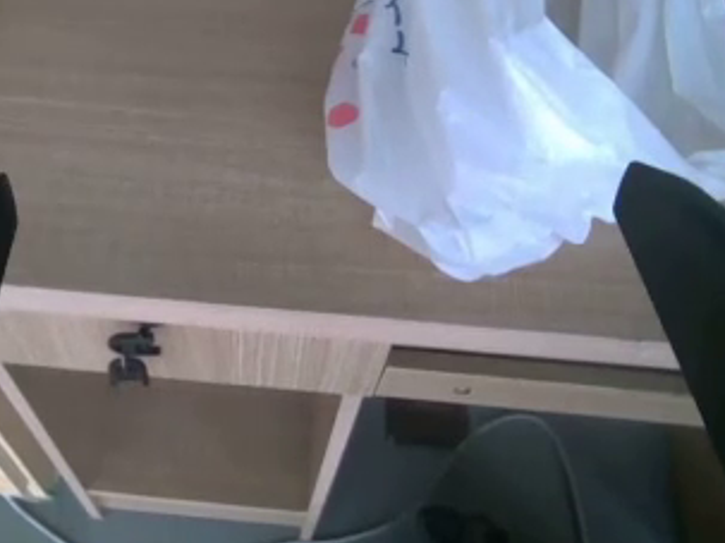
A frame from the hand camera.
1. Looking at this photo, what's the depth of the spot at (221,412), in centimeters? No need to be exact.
101
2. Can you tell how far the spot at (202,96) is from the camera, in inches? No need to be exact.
19
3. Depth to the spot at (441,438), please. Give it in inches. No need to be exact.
46
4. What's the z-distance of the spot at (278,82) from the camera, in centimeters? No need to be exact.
51
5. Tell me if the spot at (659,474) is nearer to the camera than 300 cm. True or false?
true
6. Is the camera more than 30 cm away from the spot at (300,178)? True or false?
true
